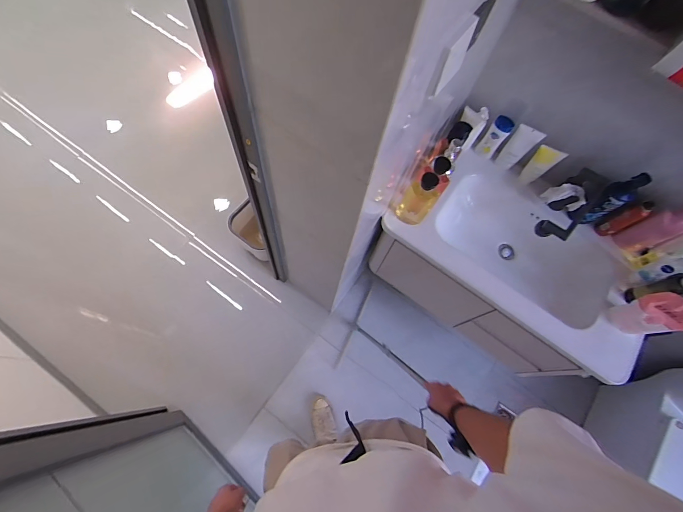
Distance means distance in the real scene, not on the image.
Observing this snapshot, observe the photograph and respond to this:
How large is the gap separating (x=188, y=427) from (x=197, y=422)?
0.182 meters

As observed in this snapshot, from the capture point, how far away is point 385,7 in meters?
0.356

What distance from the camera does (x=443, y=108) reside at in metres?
1.011

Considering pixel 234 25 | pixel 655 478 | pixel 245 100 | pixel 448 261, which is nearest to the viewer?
pixel 234 25

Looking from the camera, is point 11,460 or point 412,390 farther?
point 412,390

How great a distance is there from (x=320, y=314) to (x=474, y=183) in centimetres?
105.8

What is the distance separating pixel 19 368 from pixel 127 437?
51.0 cm

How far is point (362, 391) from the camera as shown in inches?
70.92

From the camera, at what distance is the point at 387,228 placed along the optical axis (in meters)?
1.115

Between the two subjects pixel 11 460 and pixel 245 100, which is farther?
pixel 11 460

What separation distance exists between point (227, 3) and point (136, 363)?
1.800 metres

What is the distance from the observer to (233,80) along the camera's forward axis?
0.608 m

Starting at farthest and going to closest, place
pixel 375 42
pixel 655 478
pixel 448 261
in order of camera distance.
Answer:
pixel 655 478
pixel 448 261
pixel 375 42

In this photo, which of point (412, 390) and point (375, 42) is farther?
point (412, 390)

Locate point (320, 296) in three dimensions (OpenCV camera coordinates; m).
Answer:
(-0.101, 0.197, 1.683)

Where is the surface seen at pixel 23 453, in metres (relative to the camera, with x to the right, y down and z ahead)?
(-1.161, 0.722, 1.265)

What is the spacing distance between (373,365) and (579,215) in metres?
1.158

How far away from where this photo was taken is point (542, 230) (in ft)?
3.829

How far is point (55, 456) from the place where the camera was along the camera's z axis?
1.343 m

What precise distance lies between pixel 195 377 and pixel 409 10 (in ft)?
6.129

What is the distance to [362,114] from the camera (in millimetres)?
512

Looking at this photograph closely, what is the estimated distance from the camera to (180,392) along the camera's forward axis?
174.8 centimetres

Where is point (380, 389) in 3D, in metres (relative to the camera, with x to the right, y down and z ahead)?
(0.203, 0.689, 1.788)
